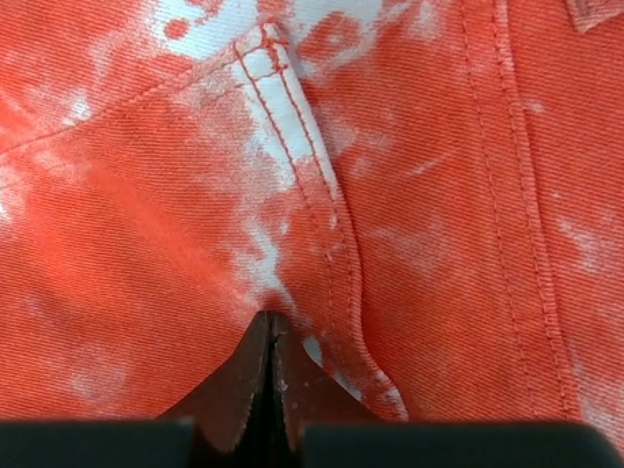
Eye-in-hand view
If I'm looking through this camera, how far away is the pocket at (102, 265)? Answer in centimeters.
14.2cm from the camera.
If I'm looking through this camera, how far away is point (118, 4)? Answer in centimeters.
12.5cm from the camera.
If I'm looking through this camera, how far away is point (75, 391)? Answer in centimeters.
14.4cm from the camera.
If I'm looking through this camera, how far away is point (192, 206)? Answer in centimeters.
13.4cm from the camera.
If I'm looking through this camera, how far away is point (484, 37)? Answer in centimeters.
12.3cm from the camera.
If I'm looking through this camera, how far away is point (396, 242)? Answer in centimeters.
13.4cm from the camera.
